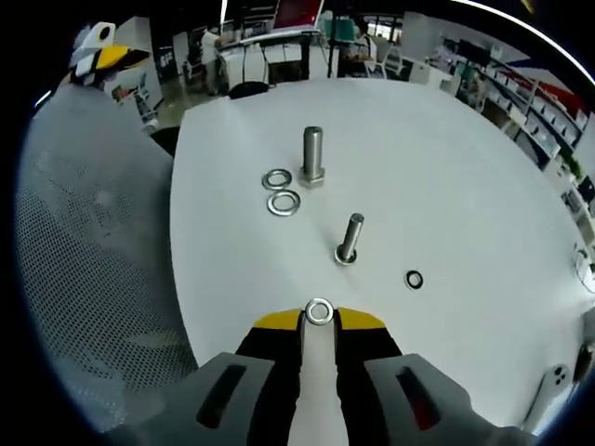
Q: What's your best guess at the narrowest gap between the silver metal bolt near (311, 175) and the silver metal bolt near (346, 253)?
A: around 0.08 m
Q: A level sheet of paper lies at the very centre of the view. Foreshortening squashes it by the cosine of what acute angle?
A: around 35 degrees
